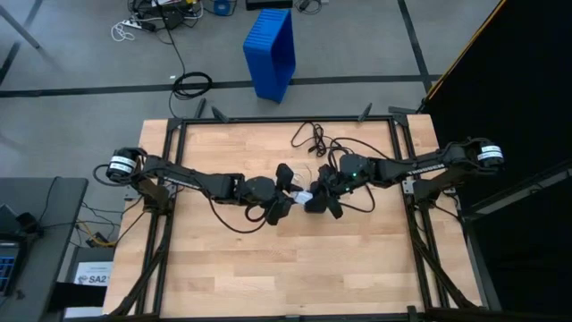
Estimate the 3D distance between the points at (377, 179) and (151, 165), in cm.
58.5
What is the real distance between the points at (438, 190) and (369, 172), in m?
0.251
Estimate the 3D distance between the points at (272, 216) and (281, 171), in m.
0.145
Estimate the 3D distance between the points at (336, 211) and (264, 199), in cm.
20.2
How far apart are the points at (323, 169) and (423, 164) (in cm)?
26.3
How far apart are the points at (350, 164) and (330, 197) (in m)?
0.112
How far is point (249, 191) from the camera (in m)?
0.719
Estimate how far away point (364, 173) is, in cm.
78.1
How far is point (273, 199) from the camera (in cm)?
79.0
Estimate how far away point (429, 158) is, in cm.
72.7
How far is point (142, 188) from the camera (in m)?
0.789
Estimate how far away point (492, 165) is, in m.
0.678
